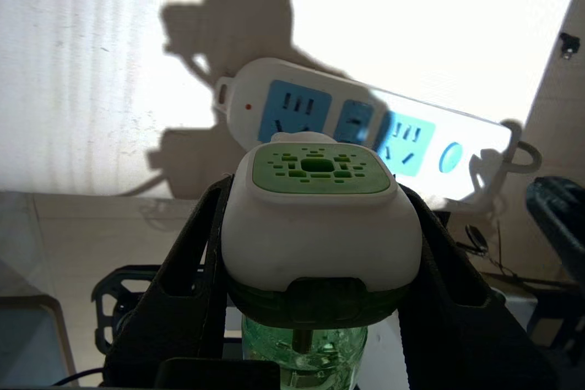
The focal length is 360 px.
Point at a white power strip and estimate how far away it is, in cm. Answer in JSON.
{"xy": [445, 149], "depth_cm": 23.1}
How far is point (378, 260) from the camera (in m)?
0.08
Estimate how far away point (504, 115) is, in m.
0.24
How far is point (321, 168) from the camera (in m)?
0.10
